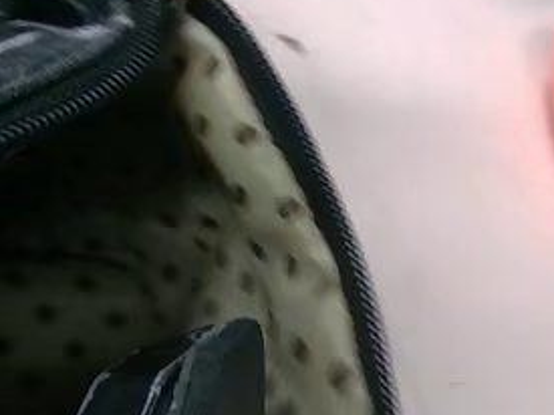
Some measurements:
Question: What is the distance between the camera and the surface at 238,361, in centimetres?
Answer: 8.8 cm.

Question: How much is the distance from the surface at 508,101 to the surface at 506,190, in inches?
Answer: 2.5 in.

